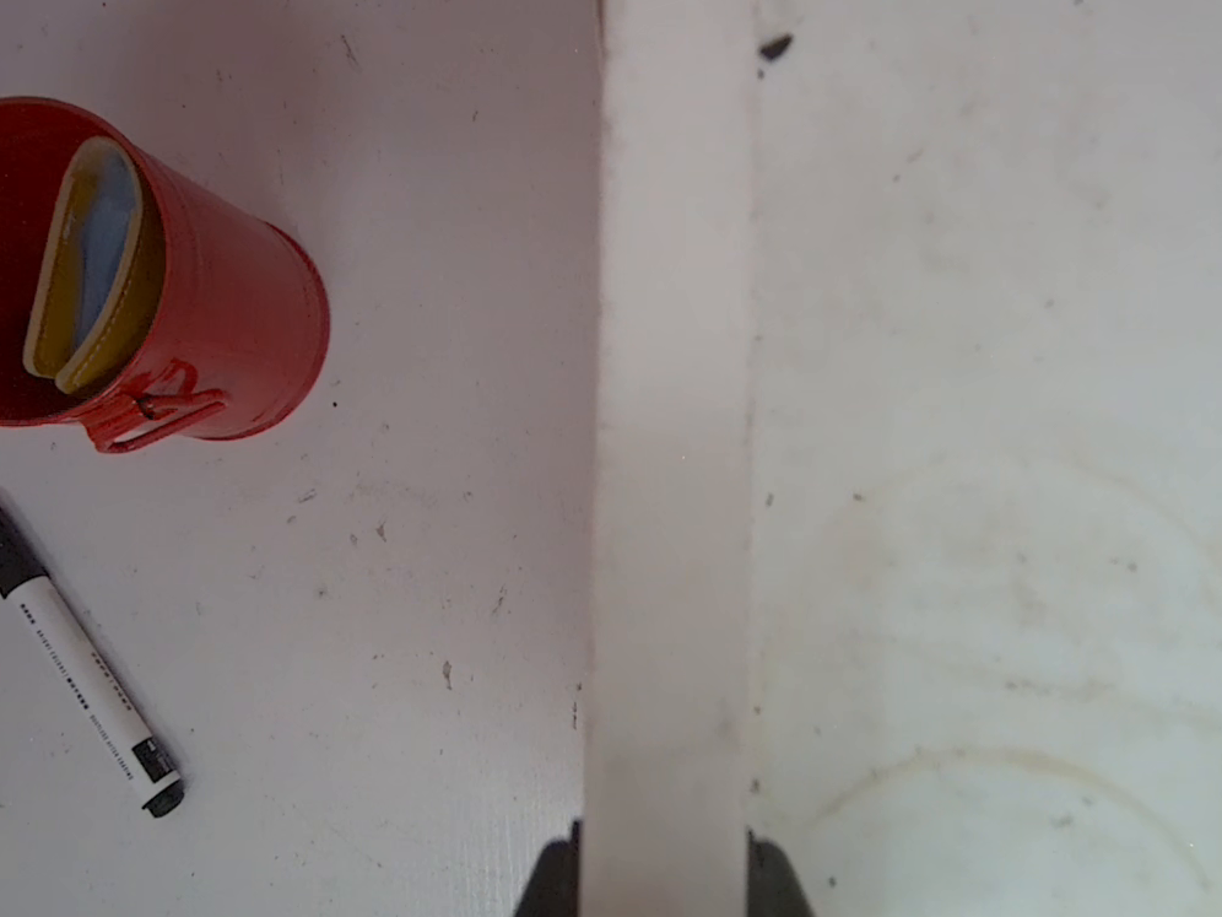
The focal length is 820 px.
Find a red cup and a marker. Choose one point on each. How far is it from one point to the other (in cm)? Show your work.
Red cup: at (217, 372), depth ≈ 28.5 cm
Marker: at (21, 577), depth ≈ 35.1 cm
Difference in the image plane ≈ 14.2 cm
Depth difference = 35.1 - 28.5 = 6.6 cm
Straight-line distance = √(difference in the image plane² + depth difference²) = √(14.2² + 6.6²) = 15.7 cm
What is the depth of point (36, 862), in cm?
35.3
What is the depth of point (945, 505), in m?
0.10
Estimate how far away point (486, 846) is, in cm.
34.3
